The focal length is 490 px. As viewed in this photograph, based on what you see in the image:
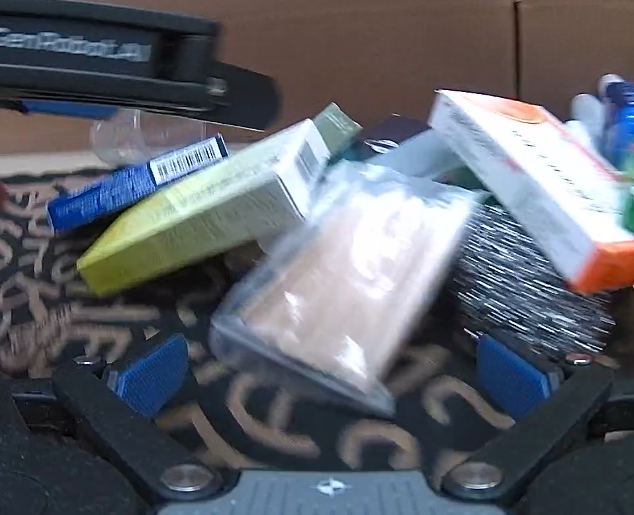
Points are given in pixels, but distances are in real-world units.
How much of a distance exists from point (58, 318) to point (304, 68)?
8.59 inches

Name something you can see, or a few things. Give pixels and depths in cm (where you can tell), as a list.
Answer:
- leaning orange-ended box [529, 190]: 16.9 cm
- clear packet [344, 277]

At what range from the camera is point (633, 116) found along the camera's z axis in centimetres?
18.6

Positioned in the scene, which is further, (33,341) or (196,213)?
(33,341)

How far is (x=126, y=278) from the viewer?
0.22 m

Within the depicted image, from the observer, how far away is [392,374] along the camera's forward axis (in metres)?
0.18

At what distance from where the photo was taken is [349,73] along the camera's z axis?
30.6 centimetres

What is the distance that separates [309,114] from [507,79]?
13.8 cm

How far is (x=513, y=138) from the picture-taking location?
19.0cm

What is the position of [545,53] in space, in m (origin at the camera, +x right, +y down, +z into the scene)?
(0.141, -0.123, 0.261)

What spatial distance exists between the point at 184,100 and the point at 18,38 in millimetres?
39

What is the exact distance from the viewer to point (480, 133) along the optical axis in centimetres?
19.3

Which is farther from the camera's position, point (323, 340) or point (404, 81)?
point (404, 81)

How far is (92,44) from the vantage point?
0.280 ft

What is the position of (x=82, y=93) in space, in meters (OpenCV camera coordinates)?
(-0.048, -0.033, 0.089)

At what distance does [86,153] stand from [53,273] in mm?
178

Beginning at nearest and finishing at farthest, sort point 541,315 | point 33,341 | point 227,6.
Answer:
point 541,315 → point 33,341 → point 227,6

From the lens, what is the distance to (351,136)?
0.875ft
